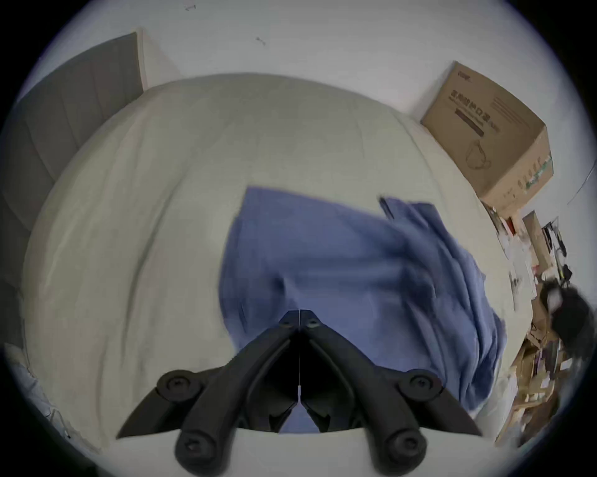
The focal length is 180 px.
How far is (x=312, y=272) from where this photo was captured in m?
0.174

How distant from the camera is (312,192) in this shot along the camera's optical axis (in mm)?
231

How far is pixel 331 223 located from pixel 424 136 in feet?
2.477

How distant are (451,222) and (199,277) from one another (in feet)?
1.475

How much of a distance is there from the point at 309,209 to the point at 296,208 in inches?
0.60

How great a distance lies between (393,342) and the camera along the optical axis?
0.494 ft

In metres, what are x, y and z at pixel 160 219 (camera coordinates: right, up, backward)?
(-0.165, 0.024, -0.170)

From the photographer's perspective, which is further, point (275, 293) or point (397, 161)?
point (397, 161)

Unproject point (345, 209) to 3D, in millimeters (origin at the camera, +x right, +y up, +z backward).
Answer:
(62, 40, -227)

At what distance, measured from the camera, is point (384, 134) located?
403 mm

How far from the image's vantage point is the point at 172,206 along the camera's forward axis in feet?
0.592

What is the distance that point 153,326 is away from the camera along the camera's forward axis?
0.119 metres

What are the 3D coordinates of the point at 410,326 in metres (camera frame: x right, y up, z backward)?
(0.127, -0.099, -0.159)

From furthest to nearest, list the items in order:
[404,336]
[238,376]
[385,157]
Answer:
[385,157] > [404,336] > [238,376]

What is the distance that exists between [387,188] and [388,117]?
19.52 inches

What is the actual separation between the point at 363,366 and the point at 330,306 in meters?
0.110

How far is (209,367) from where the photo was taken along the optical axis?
0.385 ft

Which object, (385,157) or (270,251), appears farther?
(385,157)

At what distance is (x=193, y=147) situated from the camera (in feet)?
0.768

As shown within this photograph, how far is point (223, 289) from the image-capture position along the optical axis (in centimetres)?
15.4

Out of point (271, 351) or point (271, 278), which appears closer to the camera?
point (271, 351)

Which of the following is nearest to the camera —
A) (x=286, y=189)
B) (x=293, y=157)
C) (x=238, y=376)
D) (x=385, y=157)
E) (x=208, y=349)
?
(x=238, y=376)

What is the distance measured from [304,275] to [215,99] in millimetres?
499
